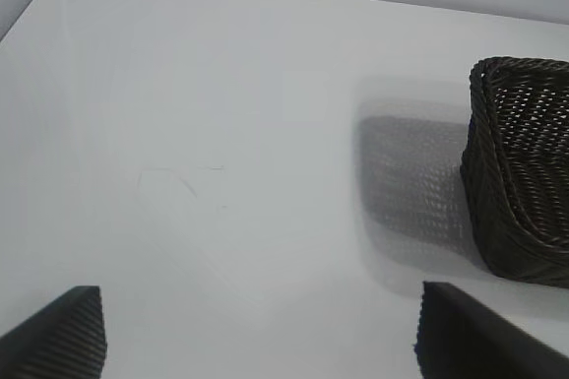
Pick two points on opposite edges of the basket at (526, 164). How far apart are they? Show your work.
True size ≈ 19.5 cm
Opposite edges: (517, 58), (517, 281)
Size in the image = 281 - 58 = 223 px
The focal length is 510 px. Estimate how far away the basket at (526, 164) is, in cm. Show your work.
Distance = focal length * true size / size in the image = 510 * 19.5 / 223 = 44.6 cm
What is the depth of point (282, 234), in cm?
41.9
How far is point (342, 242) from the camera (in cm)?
42.0
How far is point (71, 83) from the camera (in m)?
0.504
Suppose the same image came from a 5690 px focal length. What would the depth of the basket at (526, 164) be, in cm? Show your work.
Distance = focal length * true size / size in the image = 5690 * 19.5 / 223 = 497.6 cm
